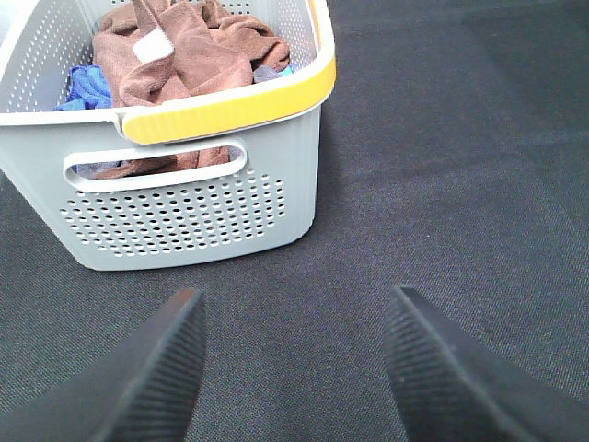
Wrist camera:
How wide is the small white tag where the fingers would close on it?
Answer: 3.5 centimetres.
